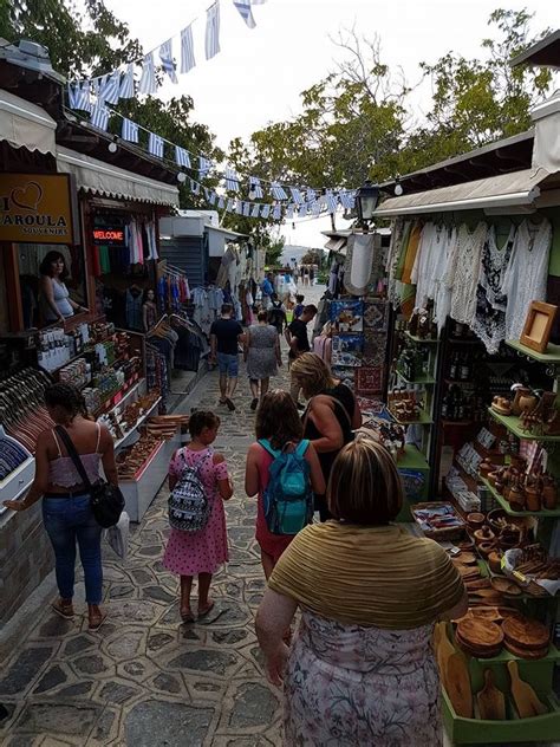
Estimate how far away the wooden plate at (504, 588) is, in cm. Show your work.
Endpoints: (491, 579), (520, 594)
Physical size ≈ 22.0 cm
Size in the image = √((520 − 491)² + (594 − 579)²) = 33 px
Focal length ≈ 610 px
Depth = focal length × physical size ÷ size in the image = 610 × 22.0 ÷ 33 = 406.7 cm
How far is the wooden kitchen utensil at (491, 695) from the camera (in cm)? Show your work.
Endpoints: (488, 669), (488, 720)
Physical size ≈ 30.4 cm
Size in the image = 720 − 669 = 51 px
Depth = focal length × physical size ÷ size in the image = 610 × 30.4 ÷ 51 = 363.6 cm
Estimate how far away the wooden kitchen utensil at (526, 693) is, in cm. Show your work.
Endpoints: (508, 661), (543, 713)
Physical size ≈ 37.5 cm
Size in the image = √((543 − 508)² + (713 − 661)²) = 63 px
Depth = focal length × physical size ÷ size in the image = 610 × 37.5 ÷ 63 = 363.1 cm
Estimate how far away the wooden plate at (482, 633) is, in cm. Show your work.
Endpoints: (455, 634), (503, 634)
Physical size ≈ 30.1 cm
Size in the image = 503 − 455 = 48 px
Depth = focal length × physical size ÷ size in the image = 610 × 30.1 ÷ 48 = 382.5 cm
